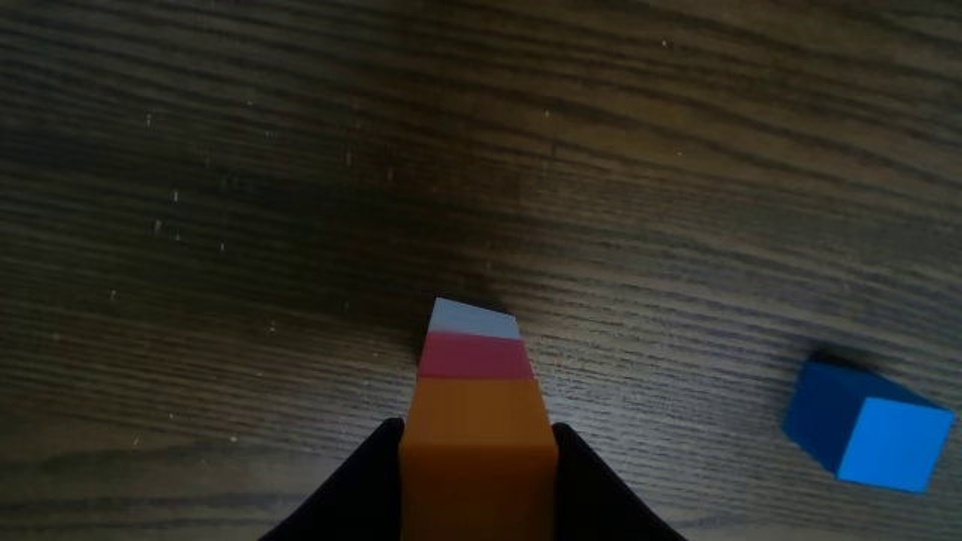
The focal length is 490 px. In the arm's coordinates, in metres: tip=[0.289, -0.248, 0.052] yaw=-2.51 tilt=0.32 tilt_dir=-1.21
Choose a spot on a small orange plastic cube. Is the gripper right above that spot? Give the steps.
Small orange plastic cube: at (474, 429)
Going straight down, the gripper lands at: (471, 451)
Error right in the image ≈ 0.000 m
Error up in the image ≈ 0.011 m
Image right, in the arm's axes = (cos(yaw), sin(yaw)) = (cos(-2.51), sin(-2.51)) = (-0.807, -0.590)
Image up, in the arm's axes = (-sin(yaw), cos(yaw)) = (0.590, -0.807)
Move = error right × image right + error up × image up = 0.000 × (-0.807, -0.590) + 0.011 × (0.590, -0.807) = (0.006, -0.009) m
Target = tip + move = (0.289, -0.248) + (0.006, -0.009) = (0.295, -0.257) m
Length of the move = √(0.006² + (-0.009)²) = 0.011 m
Lined up (within 0.02 m)? 0.011 < 0.02, so yes
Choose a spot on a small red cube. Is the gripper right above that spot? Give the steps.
Small red cube: at (474, 356)
Going straight down, the gripper lands at: (471, 451)
Error right in the image ≈ 0.001 m
Error up in the image ≈ 0.013 m
Image right, in the arm's axes = (cos(yaw), sin(yaw)) = (cos(-2.51), sin(-2.51)) = (-0.807, -0.590)
Image up, in the arm's axes = (-sin(yaw), cos(yaw)) = (0.590, -0.807)
Move = error right × image right + error up × image up = 0.001 × (-0.807, -0.590) + 0.013 × (0.590, -0.807) = (0.007, -0.011) m
Target = tip + move = (0.289, -0.248) + (0.007, -0.011) = (0.296, -0.259) m
Length of the move = √(0.007² + (-0.011)²) = 0.013 m
Lined up (within 0.02 m)? 0.013 < 0.02, so yes
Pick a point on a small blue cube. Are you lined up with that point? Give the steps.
Small blue cube: at (863, 429)
Going straight down, the gripper lands at: (471, 451)
Error right in the image ≈ 0.111 m
Error up in the image ≈ -0.014 m (measured in the arm's xy plane; from this camera angle, the point appears above the landing spot)
Image right, in the arm's axes = (cos(yaw), sin(yaw)) = (cos(-2.51), sin(-2.51)) = (-0.807, -0.590)
Image up, in the arm's axes = (-sin(yaw), cos(yaw)) = (0.590, -0.807)
Move = error right × image right + error up × image up = 0.111 × (-0.807, -0.590) + (-0.014) × (0.590, -0.807) = (-0.098, -0.054) m
Target = tip + move = (0.289, -0.248) + (-0.098, -0.054) = (0.191, -0.302) m
Length of the move = √((-0.098)² + (-0.054)²) = 0.112 m
Lined up (within 0.02 m)? 0.112 ≥ 0.02, so no
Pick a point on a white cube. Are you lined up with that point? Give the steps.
White cube: at (474, 319)
Going straight down, the gripper lands at: (471, 451)
Error right in the image ≈ 0.002 m
Error up in the image ≈ 0.013 m
Image right, in the arm's axes = (cos(yaw), sin(yaw)) = (cos(-2.51), sin(-2.51)) = (-0.807, -0.590)
Image up, in the arm's axes = (-sin(yaw), cos(yaw)) = (0.590, -0.807)
Move = error right × image right + error up × image up = 0.002 × (-0.807, -0.590) + 0.013 × (0.590, -0.807) = (0.006, -0.012) m
Target = tip + move = (0.289, -0.248) + (0.006, -0.012) = (0.295, -0.260) m
Length of the move = √(0.006² + (-0.012)²) = 0.013 m
Lined up (within 0.02 m)? 0.013 < 0.02, so yes
